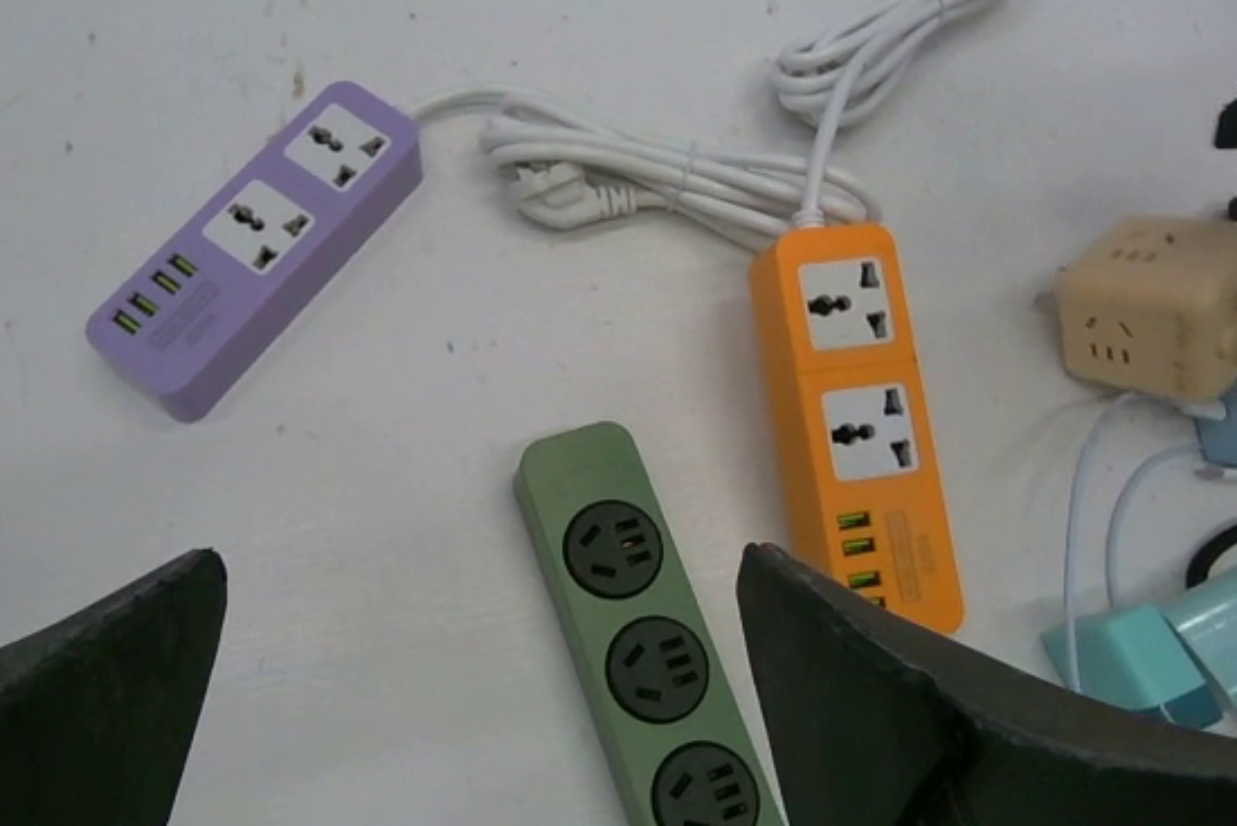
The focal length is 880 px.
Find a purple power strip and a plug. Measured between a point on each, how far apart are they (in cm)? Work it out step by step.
Purple power strip: at (230, 282), depth ≈ 34.3 cm
Plug: at (1150, 295), depth ≈ 34.1 cm
Difference across the image ≈ 36.2 cm
Depth difference = 34.3 − 34.1 = 0.2 cm
Total distance = √(difference across the image² + depth difference²) = √(36.2² + 0.2²) = 36.2 cm
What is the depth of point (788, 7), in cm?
45.6
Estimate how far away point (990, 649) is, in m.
0.347
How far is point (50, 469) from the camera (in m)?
0.343
